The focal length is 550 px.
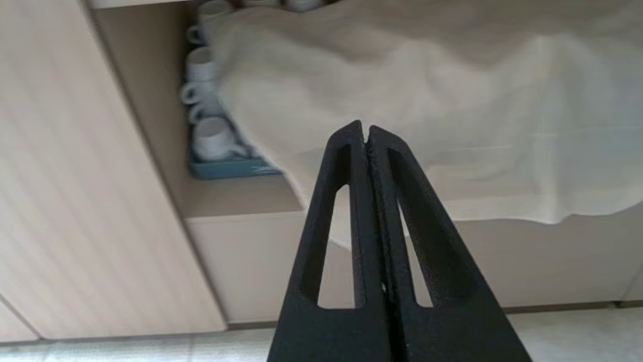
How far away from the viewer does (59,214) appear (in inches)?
33.69

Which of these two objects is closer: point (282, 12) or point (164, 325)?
point (282, 12)

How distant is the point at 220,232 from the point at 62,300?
0.379 meters

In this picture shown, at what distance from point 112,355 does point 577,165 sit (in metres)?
0.986

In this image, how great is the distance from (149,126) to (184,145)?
16.7 centimetres

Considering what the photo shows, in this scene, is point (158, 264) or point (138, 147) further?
point (158, 264)

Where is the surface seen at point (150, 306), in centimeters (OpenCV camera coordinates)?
(-33.3, 24.2, 106.7)

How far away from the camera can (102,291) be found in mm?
1028

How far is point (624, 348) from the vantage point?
1093mm

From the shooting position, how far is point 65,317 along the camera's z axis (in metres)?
1.099

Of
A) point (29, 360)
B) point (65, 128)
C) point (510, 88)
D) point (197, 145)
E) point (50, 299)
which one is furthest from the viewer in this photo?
point (29, 360)

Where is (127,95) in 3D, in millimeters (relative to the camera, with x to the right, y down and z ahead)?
(-246, -110, 689)

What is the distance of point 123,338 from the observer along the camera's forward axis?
119.0cm

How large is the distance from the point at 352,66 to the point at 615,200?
18.29 inches

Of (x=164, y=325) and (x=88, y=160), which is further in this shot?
(x=164, y=325)

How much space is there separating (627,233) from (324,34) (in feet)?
2.041

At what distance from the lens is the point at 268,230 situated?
91.9cm

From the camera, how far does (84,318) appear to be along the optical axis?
1.105 m

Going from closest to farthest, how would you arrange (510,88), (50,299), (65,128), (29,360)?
(65,128) < (510,88) < (50,299) < (29,360)

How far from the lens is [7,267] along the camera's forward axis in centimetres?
96.3

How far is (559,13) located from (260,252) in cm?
61.8

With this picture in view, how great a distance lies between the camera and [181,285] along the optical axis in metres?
1.010

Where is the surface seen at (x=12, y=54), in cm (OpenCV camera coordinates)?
(-36.3, -15.0, 63.3)
